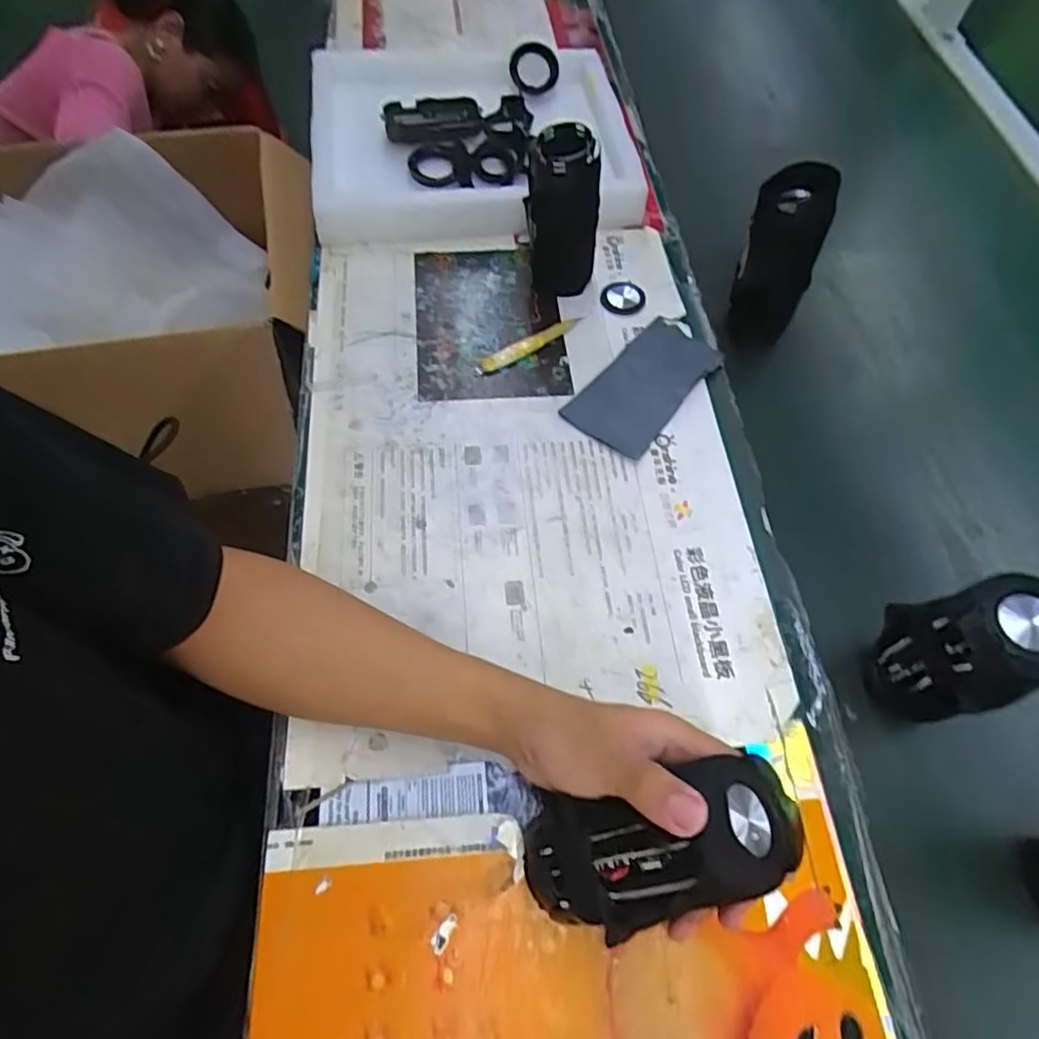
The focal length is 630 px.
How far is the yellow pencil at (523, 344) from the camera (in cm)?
60.7
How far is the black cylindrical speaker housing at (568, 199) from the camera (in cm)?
59.4
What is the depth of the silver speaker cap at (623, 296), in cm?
65.1
